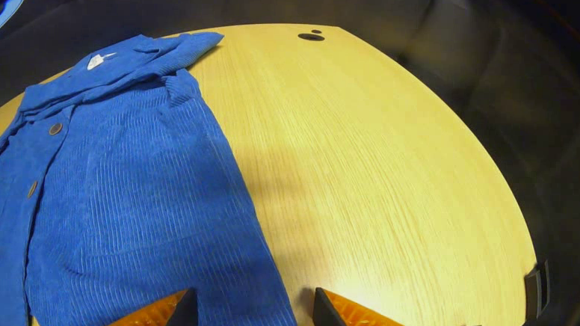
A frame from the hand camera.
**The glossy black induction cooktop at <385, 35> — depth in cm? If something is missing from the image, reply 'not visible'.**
not visible

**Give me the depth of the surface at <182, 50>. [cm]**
Approximately 30.2 centimetres

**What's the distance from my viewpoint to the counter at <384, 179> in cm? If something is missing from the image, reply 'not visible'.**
Approximately 19.7 centimetres

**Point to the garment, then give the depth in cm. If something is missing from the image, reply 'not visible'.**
<130, 194>, 15.1 centimetres

